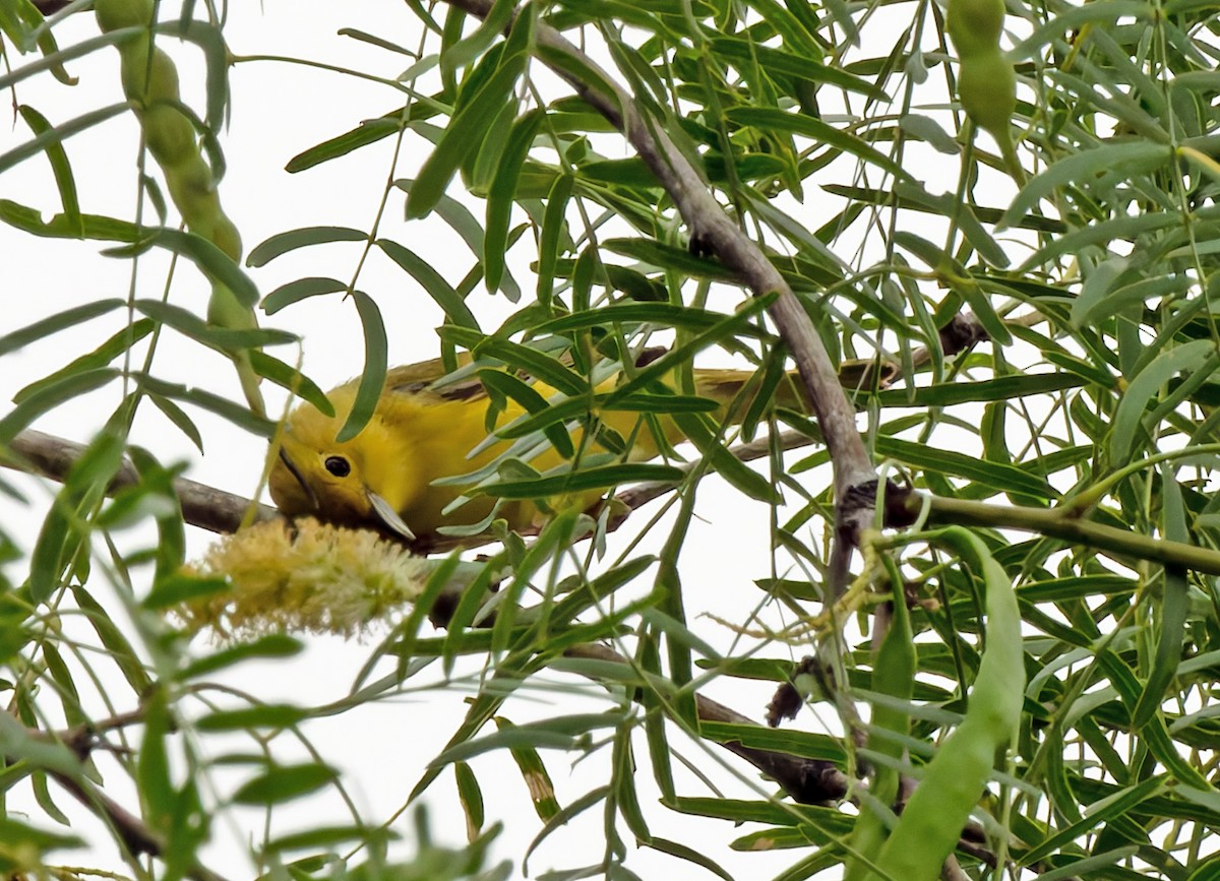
If I'm looking through this camera, how far away is the narrow elongated leaf at pixel (371, 368)? Roughly is fine. Reply in plain English.
Answer: Its depth is about 0.49m.
The yellow catkin flower — depth? Roughly is fine. Reply in plain English.
Answer: The depth is 0.35m.
Checking: how far is the yellow catkin flower at pixel (304, 581) from the green leaf at pixel (582, 481)? Roughly is fine. Reply in plain English.
Answer: The distance is about 0.11m.
How much is the distance from the narrow elongated leaf at pixel (371, 368) to pixel (153, 67)? Roughly is fine. Reply in plain English.
Answer: Around 0.10m, point to point.
Give the depth of the green leaf at pixel (582, 481) relative to the camera. Roughly is fine. Reply in plain English.
Answer: About 0.45m from the camera.
Is pixel (980, 65) at less than 0.68m from the camera?
Answer: yes
Which of pixel (352, 567) and pixel (666, 154) is the camera farther from? Reply in plain English.
Answer: My answer is pixel (666, 154).
How far back from the lens is pixel (153, 67)? Roughly is fine. Reply in plain English.
Answer: It's 0.41m away.
